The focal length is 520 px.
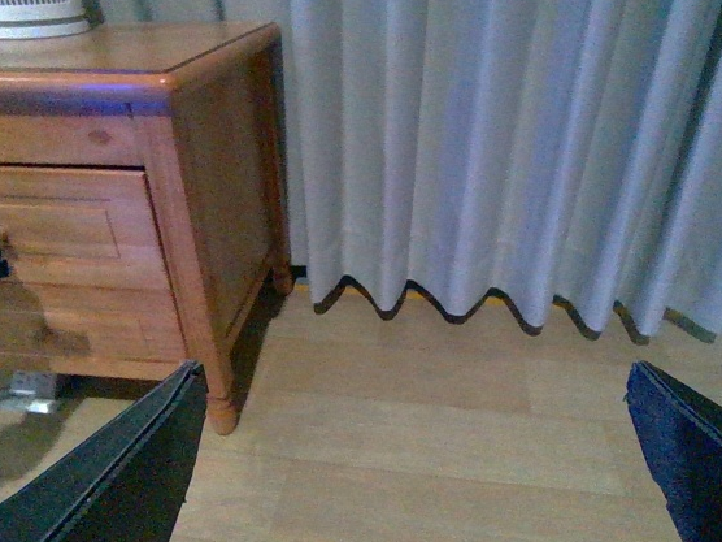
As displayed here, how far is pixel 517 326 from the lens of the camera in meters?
0.94

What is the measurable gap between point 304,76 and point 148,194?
33.3 cm

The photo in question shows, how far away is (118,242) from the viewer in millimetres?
556

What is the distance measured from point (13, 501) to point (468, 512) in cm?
66.1

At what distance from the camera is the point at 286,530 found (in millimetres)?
629

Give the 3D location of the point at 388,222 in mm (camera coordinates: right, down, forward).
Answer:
(47, -81, 873)

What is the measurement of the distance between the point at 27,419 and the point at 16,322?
222 millimetres

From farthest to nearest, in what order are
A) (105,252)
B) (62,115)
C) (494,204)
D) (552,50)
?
(494,204)
(552,50)
(105,252)
(62,115)

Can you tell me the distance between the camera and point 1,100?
47.9 centimetres

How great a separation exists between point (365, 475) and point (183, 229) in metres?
0.40

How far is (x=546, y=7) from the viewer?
677 mm

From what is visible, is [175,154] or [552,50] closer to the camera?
[175,154]

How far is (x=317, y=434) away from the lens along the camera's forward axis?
0.75m

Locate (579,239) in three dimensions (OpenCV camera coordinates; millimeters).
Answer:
(372, -53, 869)

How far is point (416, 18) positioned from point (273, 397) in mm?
592

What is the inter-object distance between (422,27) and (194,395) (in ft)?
2.39

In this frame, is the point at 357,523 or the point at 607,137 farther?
the point at 607,137

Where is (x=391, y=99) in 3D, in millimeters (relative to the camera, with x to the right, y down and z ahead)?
(46, -255, 764)

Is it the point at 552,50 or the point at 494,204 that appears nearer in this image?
the point at 552,50

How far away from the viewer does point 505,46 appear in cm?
69.6

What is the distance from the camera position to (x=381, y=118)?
806 millimetres

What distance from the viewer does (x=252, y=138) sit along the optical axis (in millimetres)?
762

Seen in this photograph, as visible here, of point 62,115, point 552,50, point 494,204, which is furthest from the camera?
point 494,204
